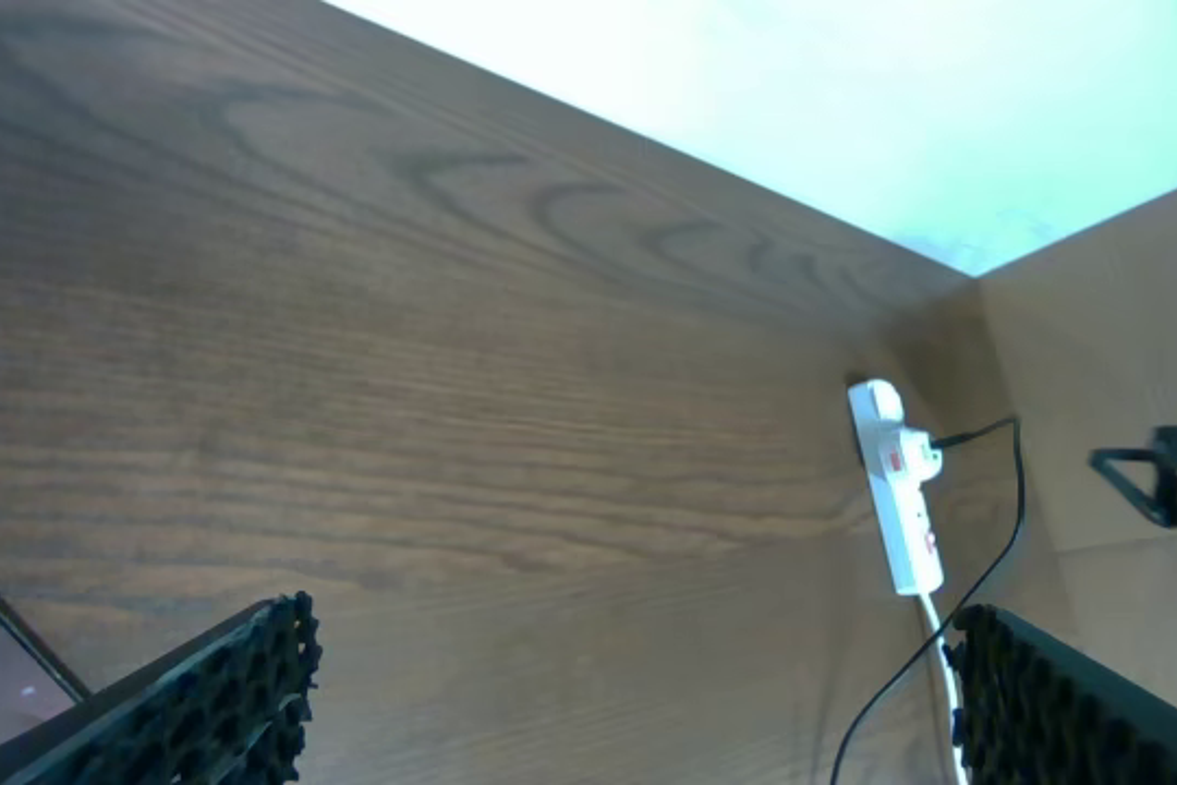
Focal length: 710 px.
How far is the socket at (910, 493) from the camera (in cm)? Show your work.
True size ≈ 20.8 cm
Edges: (881, 379), (936, 590)
Size in pixels = √((936 − 881)² + (590 − 379)²) = 218 px
Distance from the camera = focal length × true size / size in pixels = 710 × 20.8 / 218 = 67.7 cm
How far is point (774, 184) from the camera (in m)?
0.736
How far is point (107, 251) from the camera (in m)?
0.312
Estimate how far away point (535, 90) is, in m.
0.540
